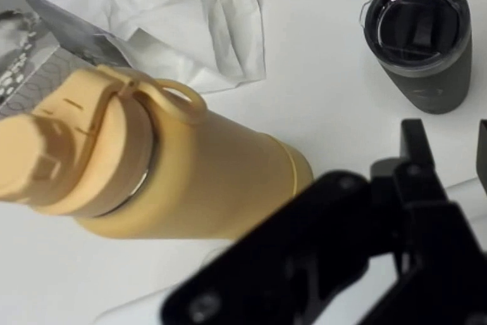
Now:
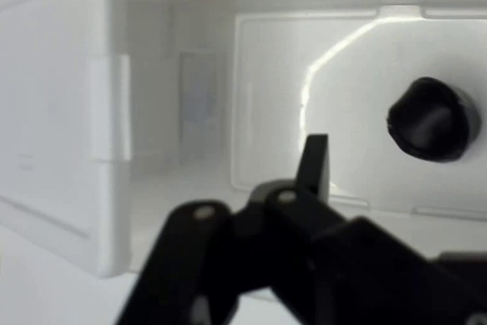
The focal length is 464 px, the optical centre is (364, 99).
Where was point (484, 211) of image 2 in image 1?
out of view
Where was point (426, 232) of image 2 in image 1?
out of view
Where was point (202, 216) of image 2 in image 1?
on the gripper
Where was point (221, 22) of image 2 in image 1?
hidden
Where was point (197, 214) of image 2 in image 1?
on the gripper
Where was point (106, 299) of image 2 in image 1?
out of view
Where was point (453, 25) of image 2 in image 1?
out of view
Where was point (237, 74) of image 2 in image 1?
out of view
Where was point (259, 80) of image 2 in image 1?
out of view
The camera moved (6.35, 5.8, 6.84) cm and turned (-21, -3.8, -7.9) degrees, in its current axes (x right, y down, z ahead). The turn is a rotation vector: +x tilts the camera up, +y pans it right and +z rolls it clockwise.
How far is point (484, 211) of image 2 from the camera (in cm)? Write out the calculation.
In image 1: out of view, so can't triangulate
Depth ≈ 32.8 cm
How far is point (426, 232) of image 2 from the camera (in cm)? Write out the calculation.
In image 1: out of view, so can't triangulate
Depth ≈ 34.1 cm
